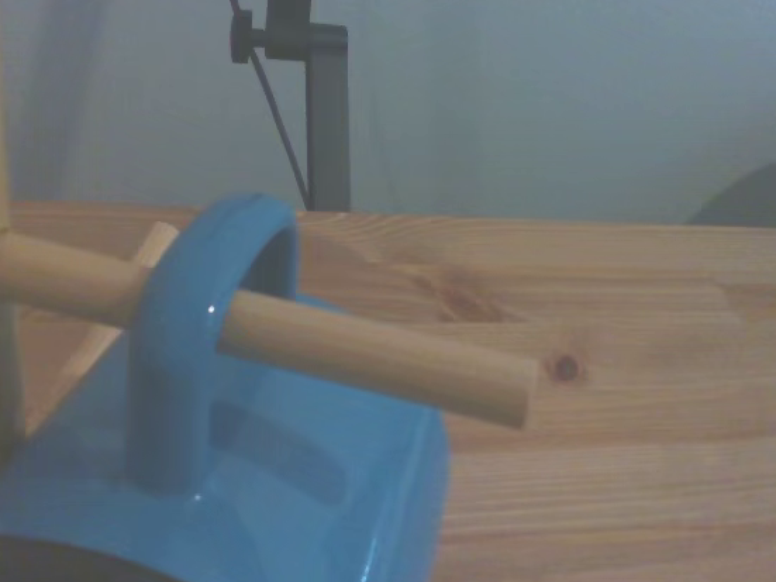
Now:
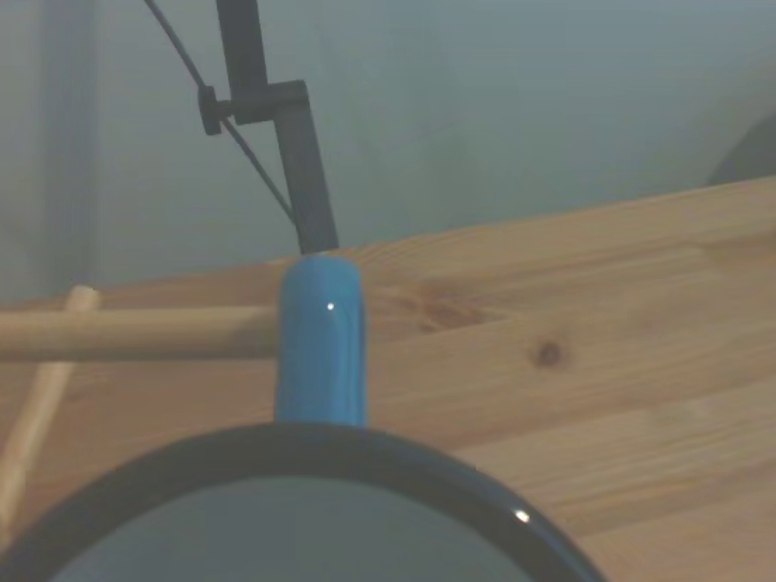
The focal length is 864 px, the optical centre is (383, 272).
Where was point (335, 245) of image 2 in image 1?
[349, 208]
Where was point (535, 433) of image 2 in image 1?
[548, 450]
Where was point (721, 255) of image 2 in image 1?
[740, 300]
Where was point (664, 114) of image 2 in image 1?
[667, 142]
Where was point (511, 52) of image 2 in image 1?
[541, 46]
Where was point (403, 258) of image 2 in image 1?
[425, 238]
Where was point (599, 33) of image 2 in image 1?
[630, 46]
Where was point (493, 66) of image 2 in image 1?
[519, 56]
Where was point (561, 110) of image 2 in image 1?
[572, 116]
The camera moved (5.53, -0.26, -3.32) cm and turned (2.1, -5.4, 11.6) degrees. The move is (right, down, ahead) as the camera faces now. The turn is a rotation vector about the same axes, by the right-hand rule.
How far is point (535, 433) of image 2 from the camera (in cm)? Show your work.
Match in image 1: (548, 450)
Lens distortion: small
Without the rotation = (548, 450) rotated by (-2.1, 5.4, -11.6) degrees = (672, 441)
Parallax in x = 672 − 535 = 137 px
Pixels from centre = 672 − 383 = 289 px
Depth = (focal length × move right − pixels from centre × move ahead) / parallax = (864 × 5.53 − 289 × (-3.32)) / 137 = (4777.92 − (-959.48)) / 137 = 5737.4 / 137 = 41.9 cm
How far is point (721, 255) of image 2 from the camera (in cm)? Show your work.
Match in image 1: (740, 300)
Lens distortion: small
Without the rotation = (740, 300) rotated by (-2.1, 5.4, -11.6) degrees = (841, 249)
Parallax in x = 841 − 721 = 120 px
Pixels from centre = 841 − 383 = 458 px
Depth = (focal length × move right − pixels from centre × move ahead) / parallax = (864 × 5.53 − 458 × (-3.32)) / 120 = (4777.92 − (-1520.56)) / 120 = 6298.48 / 120 = 52.5 cm
